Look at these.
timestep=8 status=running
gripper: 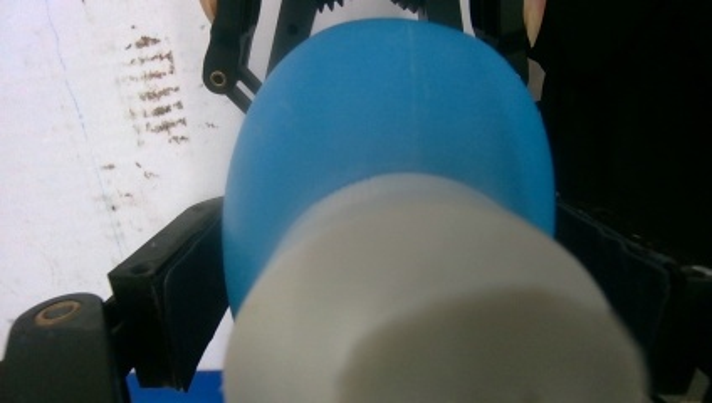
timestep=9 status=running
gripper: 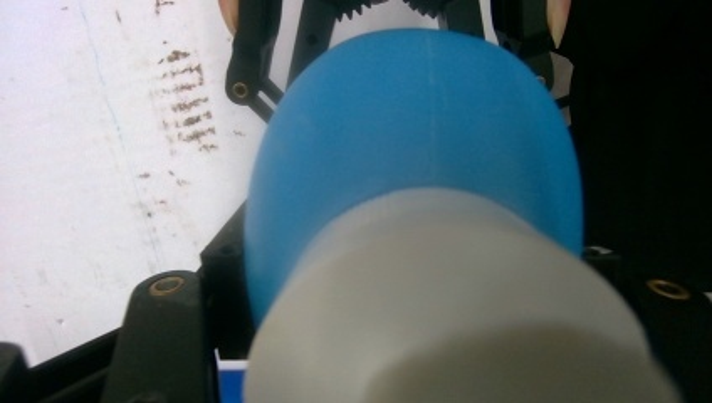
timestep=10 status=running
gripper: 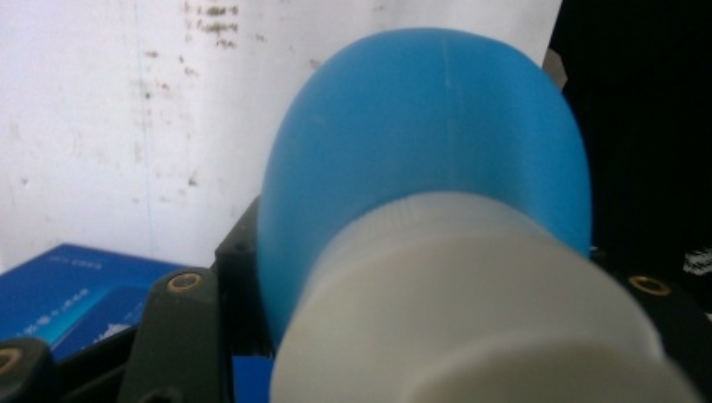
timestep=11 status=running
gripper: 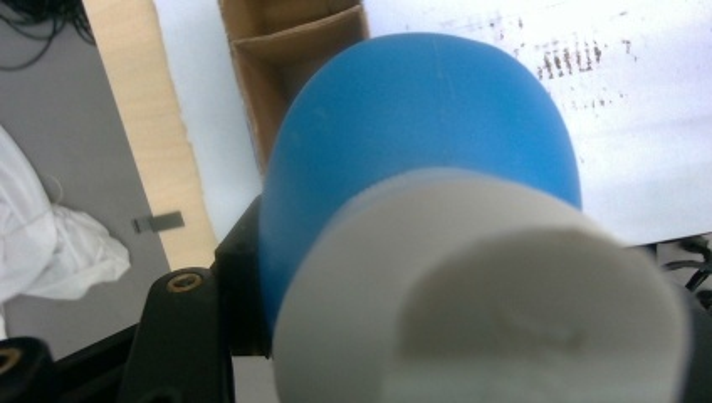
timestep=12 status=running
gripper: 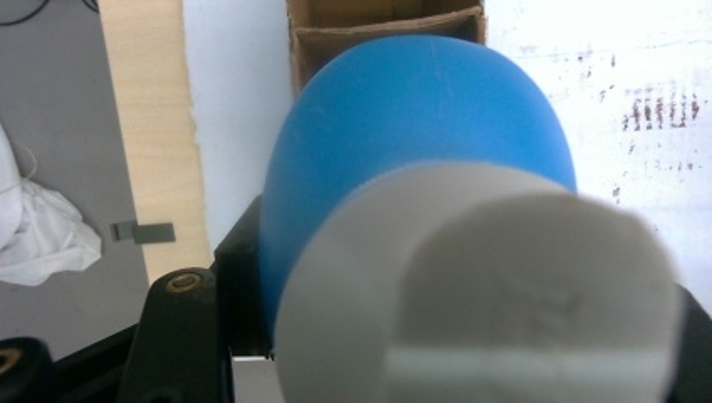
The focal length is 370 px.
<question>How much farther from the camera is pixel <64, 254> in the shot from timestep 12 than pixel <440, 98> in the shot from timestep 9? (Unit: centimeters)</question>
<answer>99.5 cm</answer>
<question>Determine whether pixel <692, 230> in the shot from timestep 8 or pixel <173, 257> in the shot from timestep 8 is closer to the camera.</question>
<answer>Pixel <173, 257> in the shot from timestep 8</answer>
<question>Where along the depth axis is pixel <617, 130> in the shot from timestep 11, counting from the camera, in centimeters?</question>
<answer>42.7 cm</answer>
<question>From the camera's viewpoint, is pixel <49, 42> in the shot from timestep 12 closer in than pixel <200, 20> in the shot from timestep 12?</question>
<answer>No</answer>
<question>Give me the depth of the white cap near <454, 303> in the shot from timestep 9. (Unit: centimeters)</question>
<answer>5.3 cm</answer>
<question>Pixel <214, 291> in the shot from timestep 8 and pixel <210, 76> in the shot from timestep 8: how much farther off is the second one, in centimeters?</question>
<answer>3.1 cm</answer>
